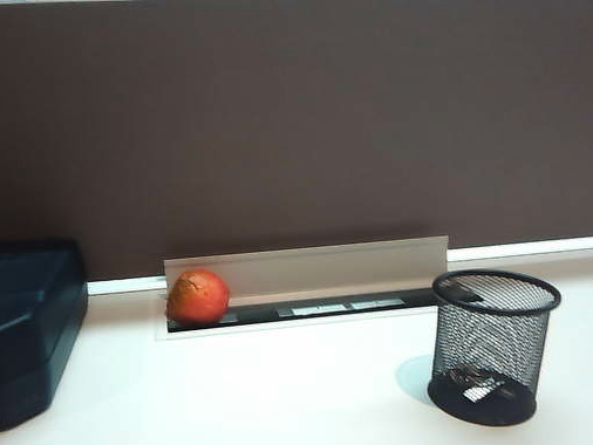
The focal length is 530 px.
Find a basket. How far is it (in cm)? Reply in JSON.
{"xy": [490, 344], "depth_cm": 39.4}
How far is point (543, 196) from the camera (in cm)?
73.1
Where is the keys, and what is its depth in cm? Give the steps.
Location: (475, 382)
Edges: (473, 402), (486, 375)
Apparent span = √((486 − 473)² + (402 − 375)²) = 30 px
Actual span ≈ 2.4 cm
Depth = focal length × actual span / apparent span = 530 × 2.4 / 30 = 42.4 cm
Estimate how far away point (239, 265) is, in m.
0.668
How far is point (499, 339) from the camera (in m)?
0.390
